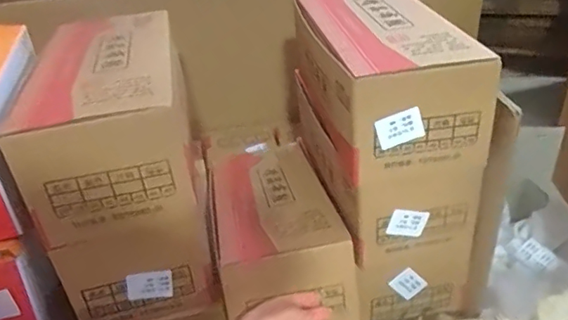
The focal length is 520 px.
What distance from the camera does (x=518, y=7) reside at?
2.57 meters

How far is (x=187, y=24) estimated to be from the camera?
0.93m

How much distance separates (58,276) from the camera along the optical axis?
466 millimetres

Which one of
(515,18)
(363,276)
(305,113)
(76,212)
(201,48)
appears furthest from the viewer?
(515,18)

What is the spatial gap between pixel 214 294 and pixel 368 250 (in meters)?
0.16

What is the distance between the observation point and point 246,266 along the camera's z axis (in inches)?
19.32

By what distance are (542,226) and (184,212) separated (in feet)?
2.90

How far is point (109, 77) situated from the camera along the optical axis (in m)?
0.47

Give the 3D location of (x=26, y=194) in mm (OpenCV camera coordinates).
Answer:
(-201, 27, 416)

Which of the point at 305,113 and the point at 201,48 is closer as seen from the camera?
the point at 305,113

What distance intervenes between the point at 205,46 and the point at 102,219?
1.919ft

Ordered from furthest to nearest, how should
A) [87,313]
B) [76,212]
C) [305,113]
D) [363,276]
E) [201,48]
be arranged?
[201,48], [305,113], [363,276], [87,313], [76,212]

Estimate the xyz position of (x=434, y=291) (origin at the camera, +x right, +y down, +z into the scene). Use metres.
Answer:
(0.174, 0.152, 0.598)

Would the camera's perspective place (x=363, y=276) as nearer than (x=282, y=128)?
Yes

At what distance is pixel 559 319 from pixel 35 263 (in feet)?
1.68

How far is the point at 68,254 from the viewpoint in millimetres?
454

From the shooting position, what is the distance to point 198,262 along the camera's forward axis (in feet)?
1.63

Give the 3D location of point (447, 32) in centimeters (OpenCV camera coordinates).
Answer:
(16.0, -12.5, 50.6)

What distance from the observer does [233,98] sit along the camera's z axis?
3.389 feet

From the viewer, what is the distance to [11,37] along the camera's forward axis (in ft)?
1.94

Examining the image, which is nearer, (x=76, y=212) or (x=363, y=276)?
(x=76, y=212)

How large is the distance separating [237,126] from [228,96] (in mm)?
64

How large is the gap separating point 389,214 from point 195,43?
0.58 metres
